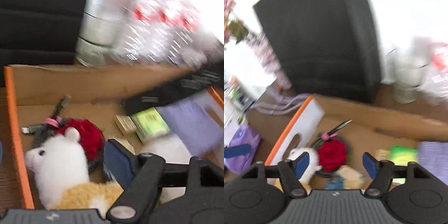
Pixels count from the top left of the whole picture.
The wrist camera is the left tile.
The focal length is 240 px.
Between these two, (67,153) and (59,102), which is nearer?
(67,153)

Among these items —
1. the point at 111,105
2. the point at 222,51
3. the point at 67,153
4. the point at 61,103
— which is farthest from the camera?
the point at 222,51

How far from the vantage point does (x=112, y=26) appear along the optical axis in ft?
1.42

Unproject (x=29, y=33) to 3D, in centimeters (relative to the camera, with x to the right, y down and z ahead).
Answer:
(-11.2, -10.8, 30.3)

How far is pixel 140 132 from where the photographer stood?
34.7 cm

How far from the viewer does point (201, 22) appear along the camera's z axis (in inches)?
20.21

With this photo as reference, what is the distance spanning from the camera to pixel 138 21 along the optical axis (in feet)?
1.41

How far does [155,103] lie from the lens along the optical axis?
0.19 m

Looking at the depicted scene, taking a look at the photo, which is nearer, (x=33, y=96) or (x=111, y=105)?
(x=33, y=96)

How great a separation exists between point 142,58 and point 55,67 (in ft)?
0.84

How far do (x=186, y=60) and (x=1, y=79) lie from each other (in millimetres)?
434

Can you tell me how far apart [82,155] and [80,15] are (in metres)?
0.19

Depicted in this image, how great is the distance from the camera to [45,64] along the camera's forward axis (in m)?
0.35

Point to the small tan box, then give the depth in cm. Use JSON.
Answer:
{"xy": [125, 125], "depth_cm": 35.2}

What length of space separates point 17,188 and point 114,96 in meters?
0.21

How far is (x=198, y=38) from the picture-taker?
1.690ft

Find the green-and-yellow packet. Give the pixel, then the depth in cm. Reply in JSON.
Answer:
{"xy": [151, 125], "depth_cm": 35.6}

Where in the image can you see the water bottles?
(160, 24)

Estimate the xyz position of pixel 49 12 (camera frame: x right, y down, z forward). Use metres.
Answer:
(-0.080, -0.133, 0.293)

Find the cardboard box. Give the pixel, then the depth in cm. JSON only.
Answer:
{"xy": [16, 123], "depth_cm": 21.7}

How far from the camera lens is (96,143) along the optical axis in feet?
0.93
